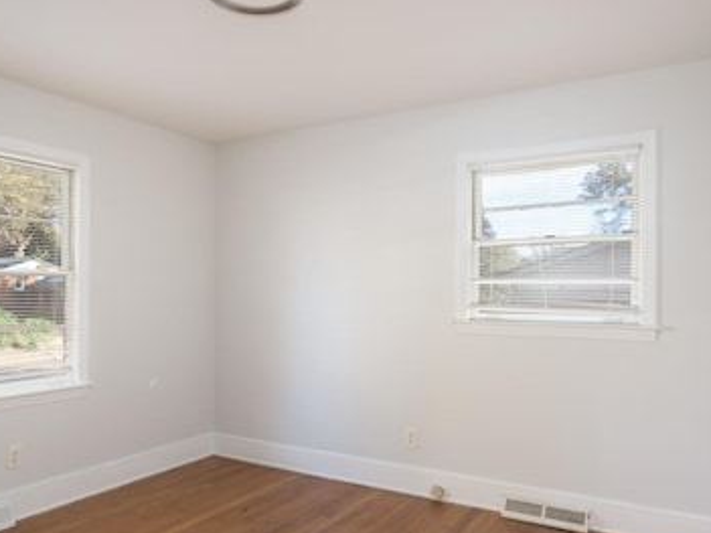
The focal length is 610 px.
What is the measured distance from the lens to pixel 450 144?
3.93 m

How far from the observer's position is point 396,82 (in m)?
3.55

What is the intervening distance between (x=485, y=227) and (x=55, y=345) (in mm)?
2794

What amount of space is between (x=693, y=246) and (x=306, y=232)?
243 centimetres

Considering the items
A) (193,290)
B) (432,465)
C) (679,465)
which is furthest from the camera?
(193,290)

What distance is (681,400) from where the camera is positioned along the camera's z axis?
3.24m

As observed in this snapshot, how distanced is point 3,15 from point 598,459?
12.1ft

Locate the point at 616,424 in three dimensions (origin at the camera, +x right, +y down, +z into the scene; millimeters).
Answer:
(1435, 877, 3380)

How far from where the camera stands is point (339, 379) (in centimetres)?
427

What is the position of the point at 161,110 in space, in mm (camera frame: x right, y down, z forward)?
(-1283, -1017, 4013)

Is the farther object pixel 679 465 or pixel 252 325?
pixel 252 325

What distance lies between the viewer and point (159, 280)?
14.3 ft

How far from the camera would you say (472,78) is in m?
3.50

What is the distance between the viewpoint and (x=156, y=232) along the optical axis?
4.36m

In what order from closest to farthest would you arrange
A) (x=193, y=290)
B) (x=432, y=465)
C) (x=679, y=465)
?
(x=679, y=465)
(x=432, y=465)
(x=193, y=290)

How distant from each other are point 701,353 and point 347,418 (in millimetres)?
2186

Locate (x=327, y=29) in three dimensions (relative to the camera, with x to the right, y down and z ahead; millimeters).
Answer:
(-136, -1078, 2856)

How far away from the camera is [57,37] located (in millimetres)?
2890

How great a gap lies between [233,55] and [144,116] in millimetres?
1300

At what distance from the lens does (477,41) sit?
302 centimetres

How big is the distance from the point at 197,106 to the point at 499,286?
2225mm

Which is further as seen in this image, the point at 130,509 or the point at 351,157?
the point at 351,157

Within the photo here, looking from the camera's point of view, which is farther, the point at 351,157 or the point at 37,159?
the point at 351,157
